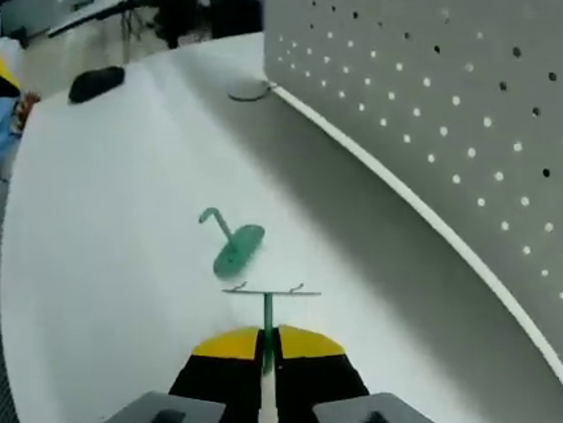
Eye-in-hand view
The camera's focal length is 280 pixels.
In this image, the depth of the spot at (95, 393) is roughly 4.6 inches.
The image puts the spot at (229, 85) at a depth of 13.5 inches.
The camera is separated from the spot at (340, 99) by 9.7 inches.
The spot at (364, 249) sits 7.8 inches from the camera.
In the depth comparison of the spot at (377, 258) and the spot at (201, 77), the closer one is the spot at (377, 258).
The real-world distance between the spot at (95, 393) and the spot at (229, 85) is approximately 14.3 inches.
